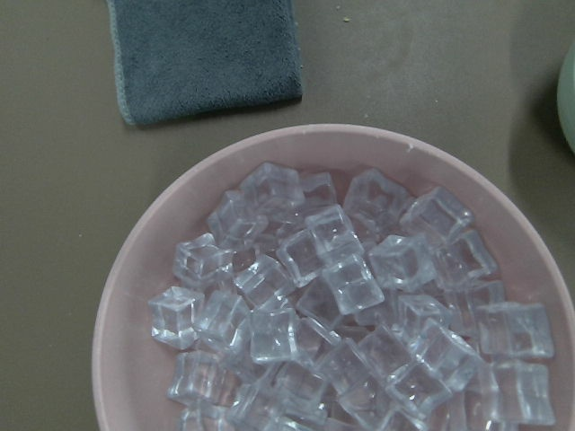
- Guess how far the point at (28, 408) is from the lens. [inches]
- 11.0 inches
- Could you estimate how far the point at (515, 316) is from the camera? [inches]
- 7.2 inches
- What's the camera's distance to the point at (299, 29)? [inches]
- 11.3 inches
- Tell me how far into the scene the point at (311, 135) sits, measured from the camera. [inches]
- 7.1 inches
- How far is the point at (4, 270) from where the picture was taken? [inches]
- 11.3 inches
- quick q: the point at (55, 93) farther from cam than the point at (124, 270)? Yes or no?
- Yes
- Please give distance of the point at (299, 29) from the point at (311, 135). [inches]
- 5.5 inches
